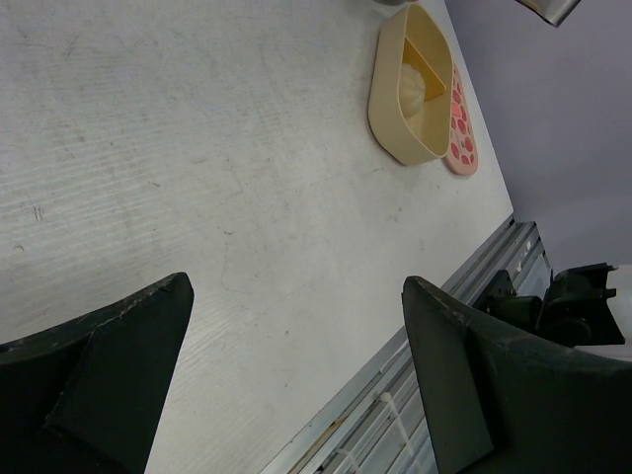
Of the two, point (248,18) and point (492,368), the one nearest the camera is point (492,368).
The camera is separated from point (218,98) by 11.3 in.
The range offset of point (355,390) beyond point (110,353) is 9.6 in.
Point (416,32) lies at roughly 18.7 in from the camera.
In this image, the depth of point (468,122) is roughly 22.3 in.
As the crow flies, point (416,32) to point (218,98) is 12.4 in.
